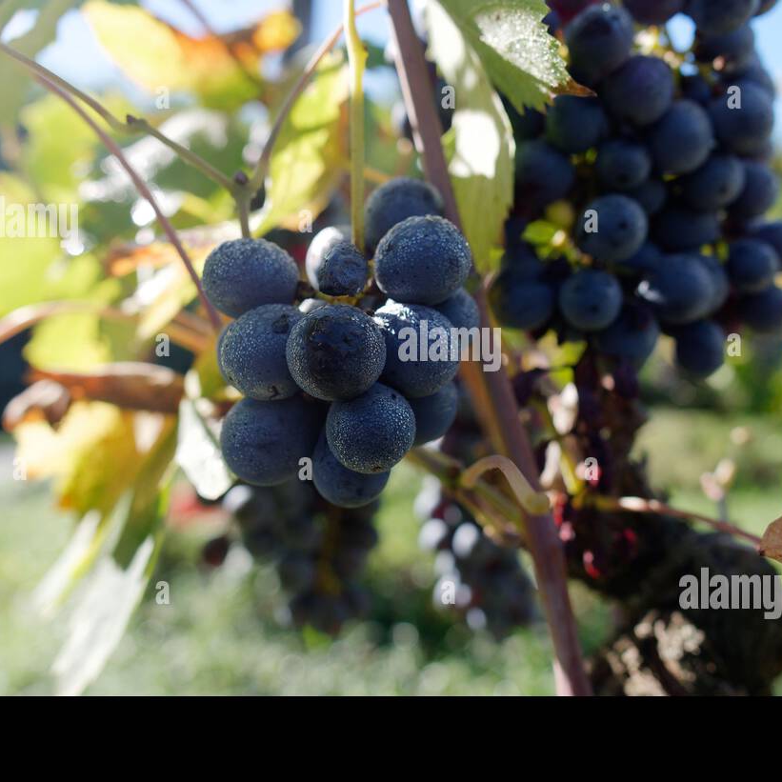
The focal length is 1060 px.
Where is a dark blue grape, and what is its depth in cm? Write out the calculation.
Position in the image: (269, 438)
Edges: (226, 460), (324, 411)
Apparent size = √((324 - 226)² + (460 - 411)²) = 110 px
Real size ≈ 1.7 cm
Distance from the camera = focal length × real size / apparent size = 1060 × 1.7 / 110 = 16.4 cm
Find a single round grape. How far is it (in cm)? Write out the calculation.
Position in the image: (250, 276)
Edges: (201, 278), (297, 272)
Apparent size = √((297 - 201)² + (278 - 272)²) = 96 px
Real size ≈ 1.5 cm
Distance from the camera = focal length × real size / apparent size = 1060 × 1.5 / 96 = 16.6 cm
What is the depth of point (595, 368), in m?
0.22
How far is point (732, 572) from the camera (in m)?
0.23
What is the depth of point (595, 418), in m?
0.21
